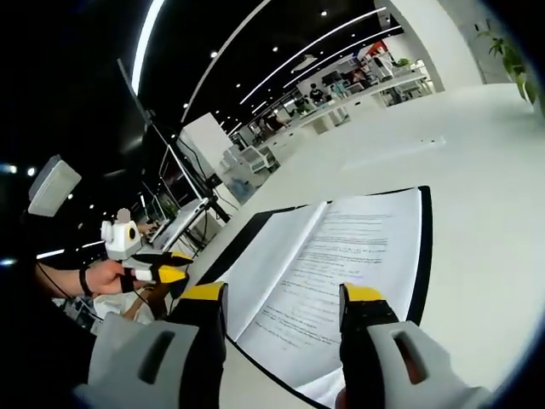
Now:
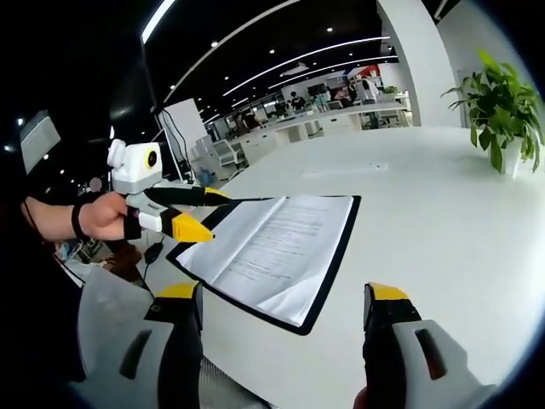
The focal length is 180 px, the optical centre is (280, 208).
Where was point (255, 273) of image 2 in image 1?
[294, 333]
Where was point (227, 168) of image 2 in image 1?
[260, 174]
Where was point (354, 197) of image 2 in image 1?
[421, 188]
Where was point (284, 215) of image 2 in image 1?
[329, 231]
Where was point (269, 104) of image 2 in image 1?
[288, 103]
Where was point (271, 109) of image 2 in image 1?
[291, 107]
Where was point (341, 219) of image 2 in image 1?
[414, 227]
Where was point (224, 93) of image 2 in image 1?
[240, 101]
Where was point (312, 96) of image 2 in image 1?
[328, 86]
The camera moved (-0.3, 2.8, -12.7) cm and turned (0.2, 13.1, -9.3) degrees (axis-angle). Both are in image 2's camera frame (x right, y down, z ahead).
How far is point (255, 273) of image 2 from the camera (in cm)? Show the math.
Match in image 1: (294, 333)
Lens distortion: too large to triangulate
Depth by eye ~ 28.8 cm
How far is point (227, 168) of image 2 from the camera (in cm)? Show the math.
Match in image 1: (260, 174)
Lens distortion: small
With the camera's turn undone = (260, 174) rotated by (-0.2, -13.1, 9.3) degrees = (223, 167)
Disparity in x = 223 - 227 = -4 px, too small to triangulate
Depth by eye ~ 357.5 cm
